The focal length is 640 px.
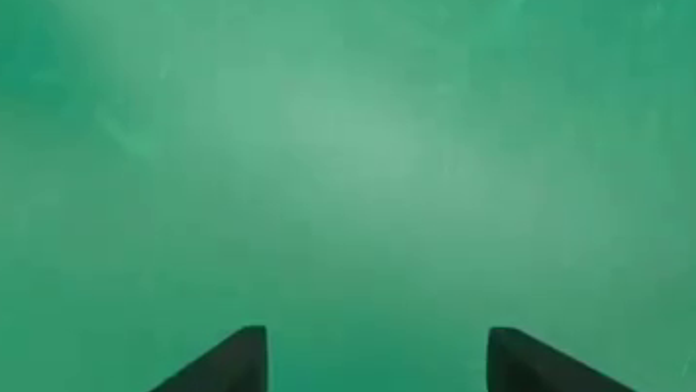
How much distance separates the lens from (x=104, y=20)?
0.331 meters

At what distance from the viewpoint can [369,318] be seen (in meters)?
0.285

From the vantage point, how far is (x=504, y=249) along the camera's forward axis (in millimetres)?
286

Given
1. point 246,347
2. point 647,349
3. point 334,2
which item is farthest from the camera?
point 334,2

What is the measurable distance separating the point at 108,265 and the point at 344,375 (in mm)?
126

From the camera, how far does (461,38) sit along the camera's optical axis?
311 mm

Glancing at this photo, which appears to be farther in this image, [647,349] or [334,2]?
[334,2]

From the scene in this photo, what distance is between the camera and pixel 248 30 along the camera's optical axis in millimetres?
322

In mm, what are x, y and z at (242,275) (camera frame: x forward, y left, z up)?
(294, 50, -38)

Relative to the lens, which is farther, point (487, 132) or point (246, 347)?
point (487, 132)

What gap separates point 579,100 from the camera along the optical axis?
0.981ft

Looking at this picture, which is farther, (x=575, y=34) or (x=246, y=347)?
(x=575, y=34)

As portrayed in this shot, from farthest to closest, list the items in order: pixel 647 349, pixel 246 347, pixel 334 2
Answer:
pixel 334 2
pixel 647 349
pixel 246 347

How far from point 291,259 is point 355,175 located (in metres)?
0.050

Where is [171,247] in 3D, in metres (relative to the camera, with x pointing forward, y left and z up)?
(0.300, 0.085, -0.025)

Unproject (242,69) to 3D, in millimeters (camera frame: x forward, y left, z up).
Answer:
(318, 53, 62)

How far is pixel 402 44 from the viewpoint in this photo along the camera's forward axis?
0.313 meters

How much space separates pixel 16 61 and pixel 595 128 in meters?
0.291

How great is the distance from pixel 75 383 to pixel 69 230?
0.075 m

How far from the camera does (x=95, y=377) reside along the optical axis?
28.9 cm

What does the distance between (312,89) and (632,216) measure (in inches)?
6.19

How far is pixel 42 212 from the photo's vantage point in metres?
0.310

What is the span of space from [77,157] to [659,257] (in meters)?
0.278
